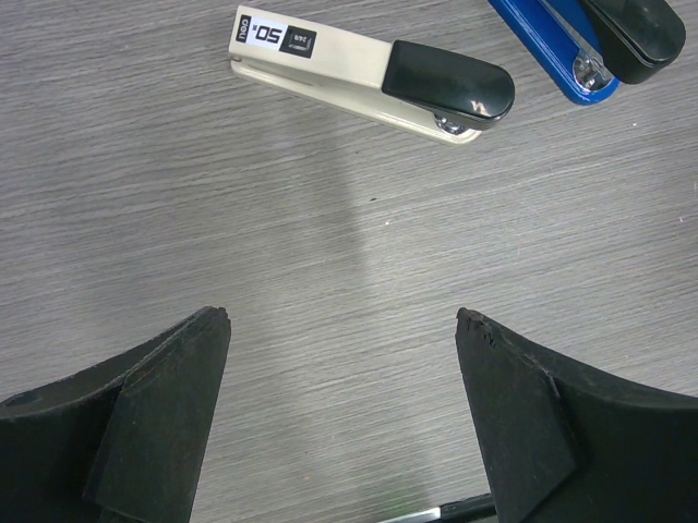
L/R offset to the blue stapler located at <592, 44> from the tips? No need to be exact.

Approximately 13cm to the right.

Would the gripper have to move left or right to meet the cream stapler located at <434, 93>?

It's right for the cream stapler located at <434, 93>.

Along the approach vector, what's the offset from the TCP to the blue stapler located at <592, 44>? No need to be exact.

15cm along the approach axis.

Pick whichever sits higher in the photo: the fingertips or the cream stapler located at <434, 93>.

In the photo, the cream stapler located at <434, 93> appears higher than the fingertips.

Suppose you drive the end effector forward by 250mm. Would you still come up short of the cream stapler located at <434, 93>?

No.

